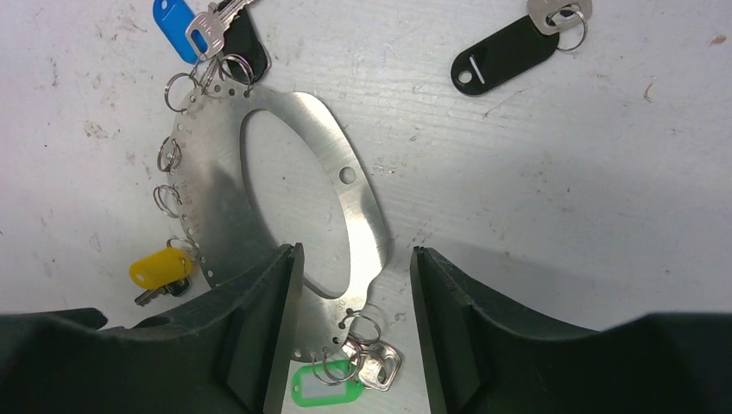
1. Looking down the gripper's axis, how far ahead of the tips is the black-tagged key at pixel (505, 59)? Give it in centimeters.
Approx. 7.7 centimeters.
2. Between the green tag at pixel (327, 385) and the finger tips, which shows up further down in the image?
In the image, the green tag at pixel (327, 385) appears further down.
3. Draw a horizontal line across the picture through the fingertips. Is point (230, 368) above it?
No.
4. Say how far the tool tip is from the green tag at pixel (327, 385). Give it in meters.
The gap is 0.116 meters.
